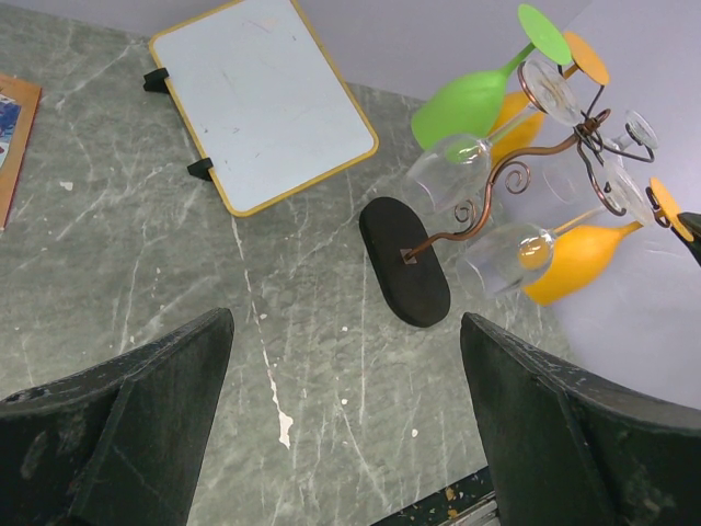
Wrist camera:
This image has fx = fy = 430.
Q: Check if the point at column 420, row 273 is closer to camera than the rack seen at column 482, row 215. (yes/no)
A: no
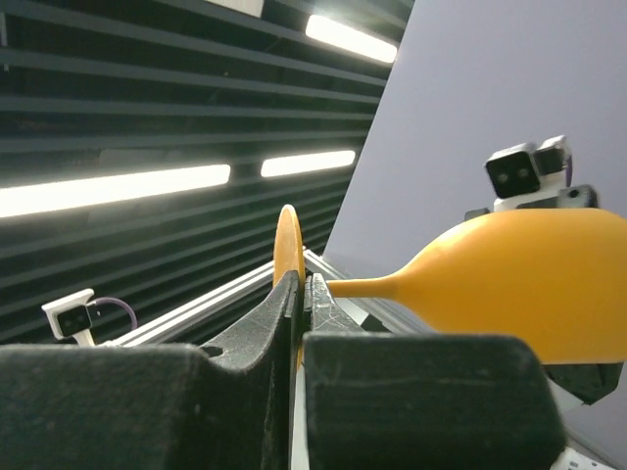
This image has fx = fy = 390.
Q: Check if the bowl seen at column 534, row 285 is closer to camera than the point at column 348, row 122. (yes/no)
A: yes
